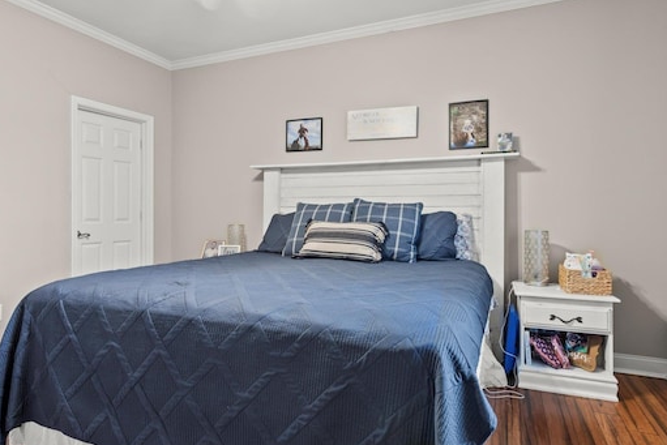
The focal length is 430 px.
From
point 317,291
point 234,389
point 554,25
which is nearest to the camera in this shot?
point 234,389

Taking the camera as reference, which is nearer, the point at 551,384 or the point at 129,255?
the point at 551,384

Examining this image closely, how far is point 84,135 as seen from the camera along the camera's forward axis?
11.6 ft

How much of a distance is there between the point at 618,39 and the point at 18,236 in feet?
14.2

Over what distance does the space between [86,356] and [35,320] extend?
331 millimetres

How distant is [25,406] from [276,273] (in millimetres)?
1123

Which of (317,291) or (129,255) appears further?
(129,255)

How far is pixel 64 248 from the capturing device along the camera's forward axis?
3.37 m

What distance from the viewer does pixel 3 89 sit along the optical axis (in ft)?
9.59

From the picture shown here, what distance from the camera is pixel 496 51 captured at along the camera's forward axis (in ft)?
10.1

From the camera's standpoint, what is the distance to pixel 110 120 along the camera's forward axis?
3.76 m

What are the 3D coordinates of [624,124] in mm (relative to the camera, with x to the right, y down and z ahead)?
(1891, -637, 2767)

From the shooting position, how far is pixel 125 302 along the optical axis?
5.07 ft

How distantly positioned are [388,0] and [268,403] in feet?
9.28

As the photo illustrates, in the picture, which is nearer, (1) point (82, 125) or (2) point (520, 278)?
(2) point (520, 278)

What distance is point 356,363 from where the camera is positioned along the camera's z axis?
116cm

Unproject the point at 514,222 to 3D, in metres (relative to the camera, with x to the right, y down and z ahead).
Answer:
(1.29, 0.00, 3.04)

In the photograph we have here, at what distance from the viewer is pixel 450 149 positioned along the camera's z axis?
3244 millimetres

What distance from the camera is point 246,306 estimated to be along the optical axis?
4.66ft

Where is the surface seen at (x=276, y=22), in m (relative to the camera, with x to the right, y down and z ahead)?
(-0.46, -1.60, 3.39)

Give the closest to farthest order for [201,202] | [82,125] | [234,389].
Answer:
1. [234,389]
2. [82,125]
3. [201,202]

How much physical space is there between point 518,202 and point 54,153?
11.5 feet

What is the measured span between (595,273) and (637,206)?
61 centimetres
